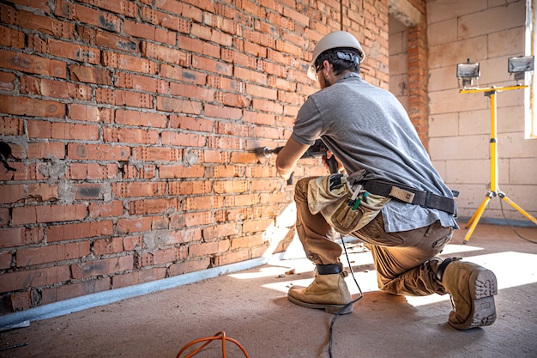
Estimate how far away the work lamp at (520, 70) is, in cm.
346.1
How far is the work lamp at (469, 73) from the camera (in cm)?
361.9
